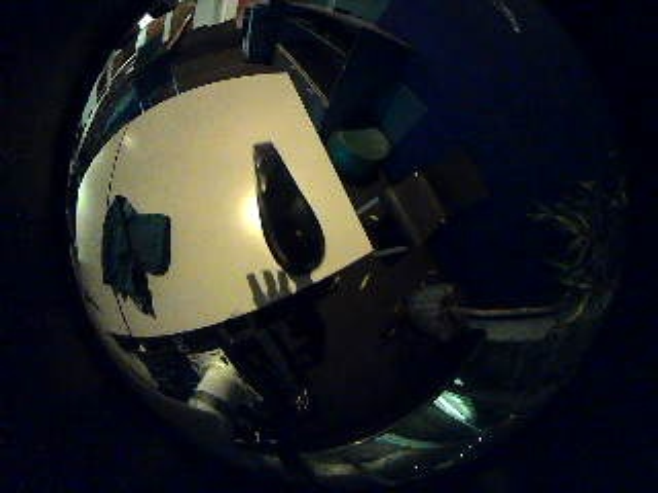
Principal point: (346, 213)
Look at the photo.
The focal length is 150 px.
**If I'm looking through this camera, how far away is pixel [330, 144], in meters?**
Estimated at 1.278 meters.

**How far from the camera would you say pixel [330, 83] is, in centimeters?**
Around 102.7 centimeters.

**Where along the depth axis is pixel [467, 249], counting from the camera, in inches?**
Pixel [467, 249] sits about 47.2 inches away.

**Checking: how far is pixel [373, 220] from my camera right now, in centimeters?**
About 142.4 centimeters from the camera.

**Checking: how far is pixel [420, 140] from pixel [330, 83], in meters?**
I get 0.889 meters.

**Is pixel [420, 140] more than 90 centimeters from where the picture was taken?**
yes

